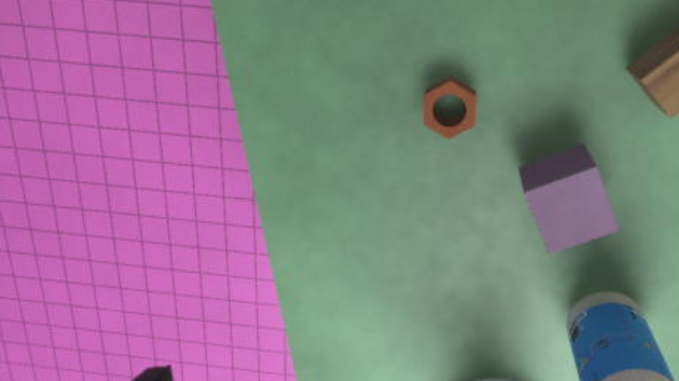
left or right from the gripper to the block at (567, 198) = right
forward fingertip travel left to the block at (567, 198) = 9.1 inches
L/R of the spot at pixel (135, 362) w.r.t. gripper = left
